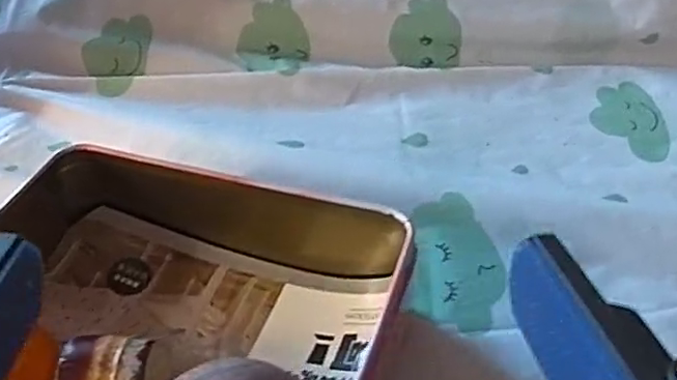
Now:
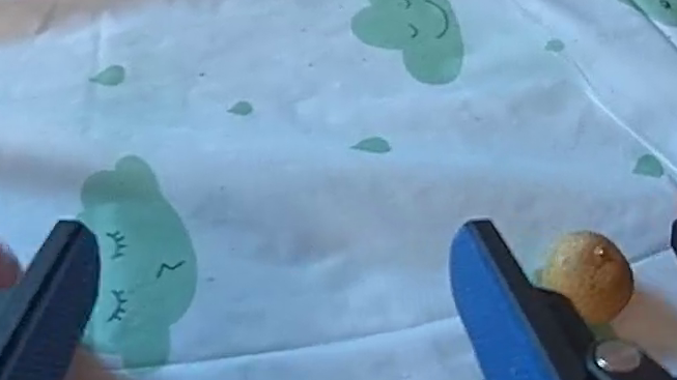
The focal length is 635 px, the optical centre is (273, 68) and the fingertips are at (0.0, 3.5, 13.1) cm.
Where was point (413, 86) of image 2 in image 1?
[637, 162]
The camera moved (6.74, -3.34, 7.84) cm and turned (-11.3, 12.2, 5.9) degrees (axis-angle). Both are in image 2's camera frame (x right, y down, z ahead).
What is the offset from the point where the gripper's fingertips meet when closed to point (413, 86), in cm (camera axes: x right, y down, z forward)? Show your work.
Match in image 1: (637, 162)
Lens distortion: too large to triangulate
Depth by eye ≈ 22.9 cm
Right of the camera = (x - centre x) · depth / focal length = (413 - 273) · 22.9 / 635 = 5.0 cm
Down from the camera = (y - centre y) · depth / focal length = (86 - 68) · 22.9 / 635 = 0.6 cm
Offset = (right, down, depth) - fingertips = (5.0, 0.6, 22.9) - (0.0, 3.5, 13.1) = (5.0, -2.9, 9.8) cm
Between the fingers? no
